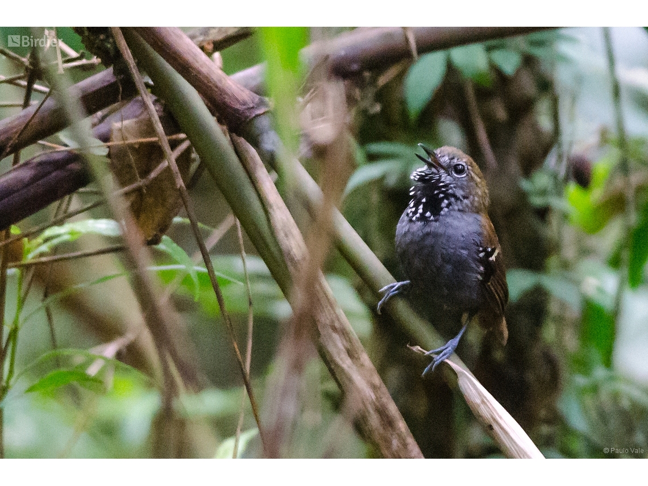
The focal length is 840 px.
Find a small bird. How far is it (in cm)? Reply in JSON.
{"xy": [449, 250], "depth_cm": 37.9}
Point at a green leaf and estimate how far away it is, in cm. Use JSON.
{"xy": [87, 360], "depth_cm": 39.4}
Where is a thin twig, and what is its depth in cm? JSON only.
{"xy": [189, 212], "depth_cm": 31.1}
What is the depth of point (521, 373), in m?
0.420
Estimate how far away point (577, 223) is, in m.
0.453
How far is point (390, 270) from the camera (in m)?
0.378
